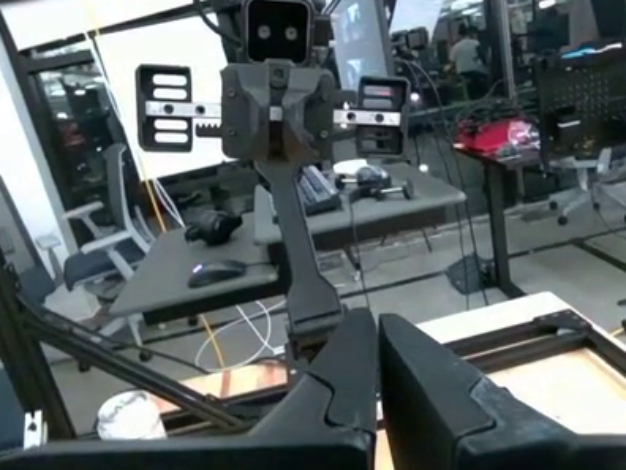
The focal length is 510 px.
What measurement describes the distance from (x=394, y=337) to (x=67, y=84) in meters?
3.91

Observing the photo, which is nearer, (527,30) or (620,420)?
(620,420)

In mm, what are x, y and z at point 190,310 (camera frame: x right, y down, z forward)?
(-256, 160, 1091)

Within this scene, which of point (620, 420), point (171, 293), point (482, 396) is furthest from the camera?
point (171, 293)

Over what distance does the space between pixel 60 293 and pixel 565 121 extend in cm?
270.3

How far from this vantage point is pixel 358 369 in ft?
0.24

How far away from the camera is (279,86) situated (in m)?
0.34

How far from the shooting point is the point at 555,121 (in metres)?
2.15

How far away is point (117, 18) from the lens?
3279 millimetres

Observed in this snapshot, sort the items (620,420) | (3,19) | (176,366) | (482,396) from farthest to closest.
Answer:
(3,19)
(176,366)
(620,420)
(482,396)

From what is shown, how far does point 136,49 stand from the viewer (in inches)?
123.84

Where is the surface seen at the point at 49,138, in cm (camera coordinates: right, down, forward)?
(-175.9, -64.5, 351.4)

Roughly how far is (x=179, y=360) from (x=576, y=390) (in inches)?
95.41

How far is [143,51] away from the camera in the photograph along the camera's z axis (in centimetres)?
315.0

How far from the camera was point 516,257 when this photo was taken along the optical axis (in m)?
3.16

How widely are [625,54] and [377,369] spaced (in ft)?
8.39

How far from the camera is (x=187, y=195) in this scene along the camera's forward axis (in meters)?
3.38

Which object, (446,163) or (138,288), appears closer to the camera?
(138,288)

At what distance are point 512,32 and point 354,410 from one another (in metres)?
4.01

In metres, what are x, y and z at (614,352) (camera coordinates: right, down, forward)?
(0.403, 0.157, 0.660)

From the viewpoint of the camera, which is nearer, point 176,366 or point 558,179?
point 176,366

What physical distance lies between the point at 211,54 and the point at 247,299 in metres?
2.49

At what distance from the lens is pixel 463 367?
75mm
